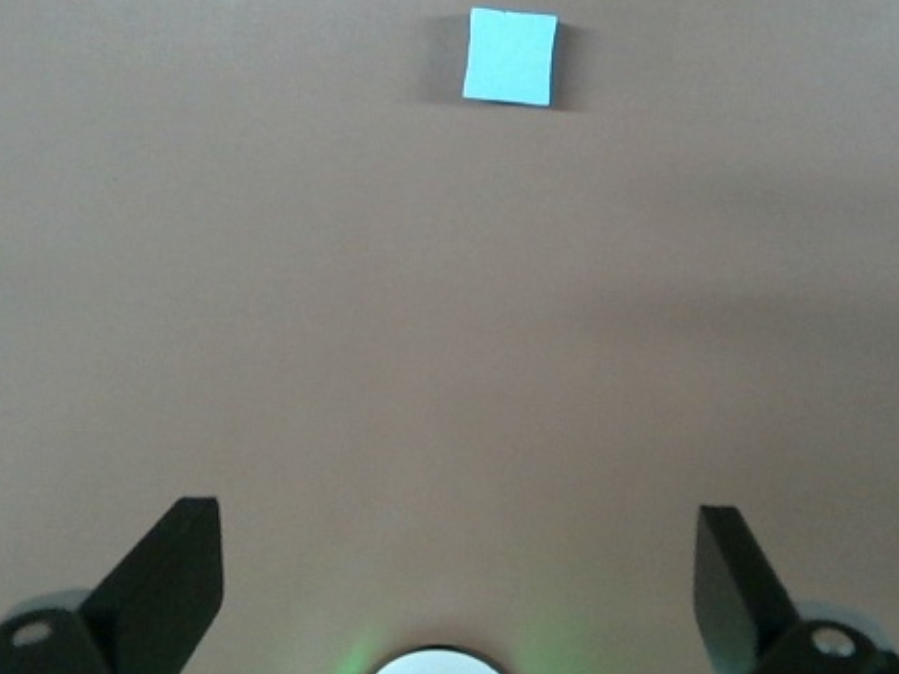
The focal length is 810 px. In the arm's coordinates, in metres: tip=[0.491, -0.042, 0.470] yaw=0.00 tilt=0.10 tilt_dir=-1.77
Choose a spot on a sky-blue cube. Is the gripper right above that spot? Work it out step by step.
Sky-blue cube: at (510, 50)
Where the gripper would land: (509, 212)
Error right in the picture ≈ 0.004 m
Error up in the picture ≈ 0.120 m
Picture right, in the arm's axes = (cos(yaw), sin(yaw)) = (cos(0.00), sin(0.00)) = (1.000, 0.000)
Picture up, in the arm's axes = (-sin(yaw), cos(yaw)) = (0.000, 1.000)
Move = error right × picture right + error up × picture up = 0.004 × (1.000, 0.000) + 0.120 × (0.000, 1.000) = (0.004, 0.120) m
New position = tip + move = (0.491, -0.042) + (0.004, 0.120) = (0.495, 0.078) m
Length of the move = √(0.004² + 0.120²) = 0.120 m
Lined up (within 0.02 m)? 0.120 ≥ 0.02, so no
